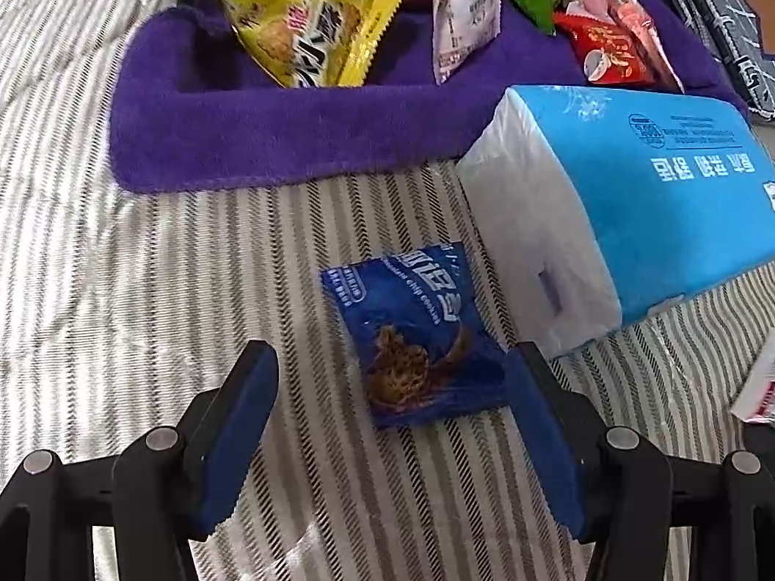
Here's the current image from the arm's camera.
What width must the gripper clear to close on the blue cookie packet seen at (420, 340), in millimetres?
About 42 millimetres.

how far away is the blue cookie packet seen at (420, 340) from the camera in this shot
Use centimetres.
About 13.8 centimetres.

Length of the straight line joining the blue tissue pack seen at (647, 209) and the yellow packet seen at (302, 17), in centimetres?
About 13.8 centimetres.

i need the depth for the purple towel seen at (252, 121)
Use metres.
About 0.143 metres.

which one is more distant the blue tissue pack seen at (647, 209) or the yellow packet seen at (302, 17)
The yellow packet.

